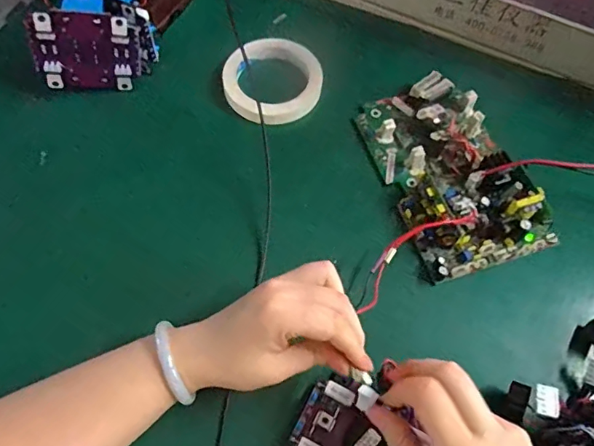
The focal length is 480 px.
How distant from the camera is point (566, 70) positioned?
1.661 ft

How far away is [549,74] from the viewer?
51.6 centimetres

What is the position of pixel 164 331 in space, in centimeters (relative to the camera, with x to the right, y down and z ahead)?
(-9.5, 7.8, 34.4)

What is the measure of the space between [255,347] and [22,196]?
0.388 metres

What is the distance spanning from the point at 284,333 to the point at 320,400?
0.298 feet

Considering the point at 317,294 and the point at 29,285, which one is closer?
the point at 317,294

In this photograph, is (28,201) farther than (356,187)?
Yes

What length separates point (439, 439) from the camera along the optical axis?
0.284 m

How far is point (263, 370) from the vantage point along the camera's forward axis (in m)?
0.340

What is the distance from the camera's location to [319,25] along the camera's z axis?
575mm

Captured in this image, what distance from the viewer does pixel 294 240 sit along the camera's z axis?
17.33 inches

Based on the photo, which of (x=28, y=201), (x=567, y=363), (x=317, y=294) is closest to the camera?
(x=317, y=294)

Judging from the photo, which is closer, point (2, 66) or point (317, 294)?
point (317, 294)

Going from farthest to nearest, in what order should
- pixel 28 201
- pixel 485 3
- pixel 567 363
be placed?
pixel 28 201 > pixel 485 3 > pixel 567 363

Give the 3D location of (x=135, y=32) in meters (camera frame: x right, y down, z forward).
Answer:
(-0.159, -0.187, 0.468)

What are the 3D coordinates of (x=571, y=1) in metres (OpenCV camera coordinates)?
(0.255, -0.206, 0.467)

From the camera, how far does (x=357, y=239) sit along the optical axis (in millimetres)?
446

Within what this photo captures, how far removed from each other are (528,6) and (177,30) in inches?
14.54

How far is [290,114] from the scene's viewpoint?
492mm

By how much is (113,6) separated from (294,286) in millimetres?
336

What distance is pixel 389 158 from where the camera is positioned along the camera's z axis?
48.0 cm

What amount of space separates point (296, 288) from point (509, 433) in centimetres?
15.3

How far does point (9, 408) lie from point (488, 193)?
0.426 meters
